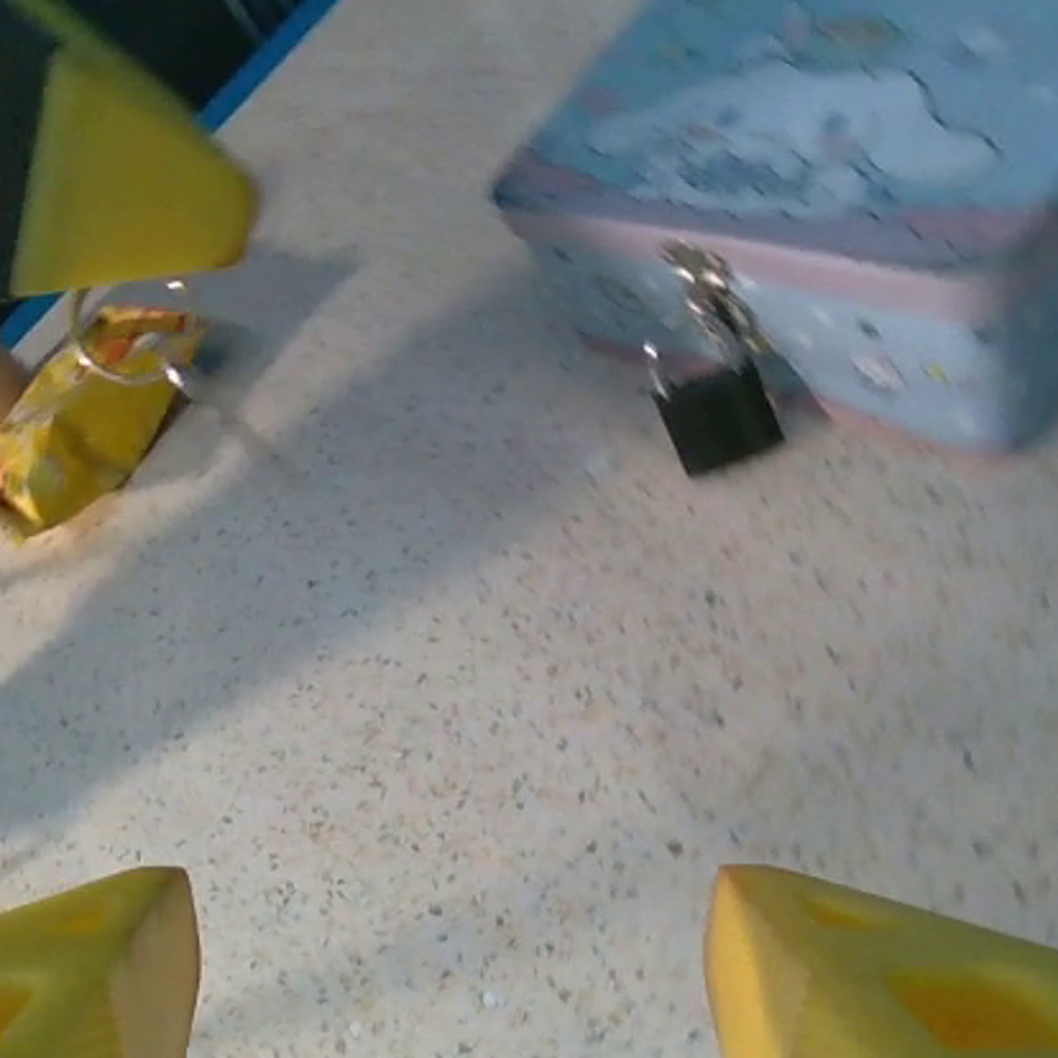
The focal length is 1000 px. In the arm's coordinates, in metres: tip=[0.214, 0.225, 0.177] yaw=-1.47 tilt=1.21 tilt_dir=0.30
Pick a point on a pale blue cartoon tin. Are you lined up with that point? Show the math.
Pale blue cartoon tin: at (895, 129)
Spot straight below the gripper: below the picture
Error right in the picture ≈ 0.088 m
Error up in the picture ≈ 0.213 m
Picture right, in the arm's axes = (cos(yaw), sin(yaw)) = (cos(-1.47), sin(-1.47)) = (0.101, -0.995)
Picture up, in the arm's axes = (-sin(yaw), cos(yaw)) = (0.995, 0.101)
Move = error right * picture right + error up * picture up = 0.088 * (0.101, -0.995) + 0.213 * (0.995, 0.101) = (0.221, -0.066) m
Goal = tip + move = (0.214, 0.225) + (0.221, -0.066) = (0.435, 0.159) m
Length of the move = sqrt(0.221^2 + (-0.066)^2) = 0.231 m
Lined up (within 0.02 m)? 0.231 >= 0.02, so no
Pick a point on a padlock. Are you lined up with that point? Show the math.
Padlock: at (719, 407)
Spot straight below the gripper: below the picture
Error right in the picture ≈ 0.023 m
Error up in the picture ≈ 0.193 m
Picture right, in the arm's axes = (cos(yaw), sin(yaw)) = (cos(-1.47), sin(-1.47)) = (0.101, -0.995)
Picture up, in the arm's axes = (-sin(yaw), cos(yaw)) = (0.995, 0.101)
Move = error right * picture right + error up * picture up = 0.023 * (0.101, -0.995) + 0.193 * (0.995, 0.101) = (0.194, -0.003) m
Goal = tip + move = (0.214, 0.225) + (0.194, -0.003) = (0.408, 0.222) m
Length of the move = sqrt(0.194^2 + (-0.003)^2) = 0.194 m
Lined up (within 0.02 m)? 0.194 >= 0.02, so no
